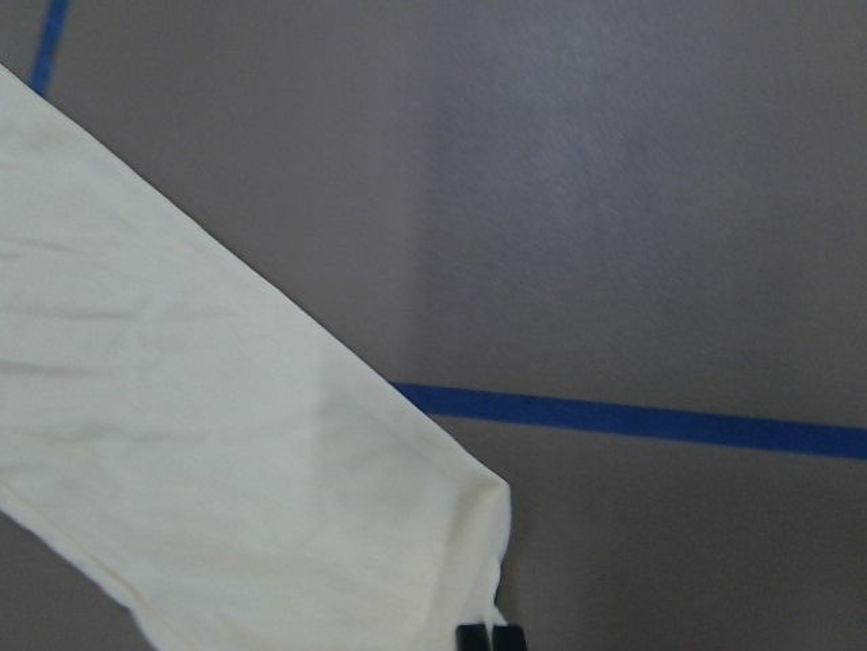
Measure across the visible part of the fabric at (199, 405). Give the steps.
True size ~ 12.2 cm
Opposite edges: (69, 559), (288, 300)
Size in pixels = sqrt((288 - 69)**2 + (559 - 300)**2) = 339 px
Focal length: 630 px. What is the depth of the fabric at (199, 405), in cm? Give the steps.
Depth = focal length * true size / size in pixels = 630 * 12.2 / 339 = 22.7 cm
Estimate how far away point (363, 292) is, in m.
0.232
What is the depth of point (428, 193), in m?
0.237
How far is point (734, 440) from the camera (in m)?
0.206
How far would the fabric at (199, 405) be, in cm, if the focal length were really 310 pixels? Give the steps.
Depth = focal length * true size / size in pixels = 310 * 12.2 / 339 = 11.2 cm
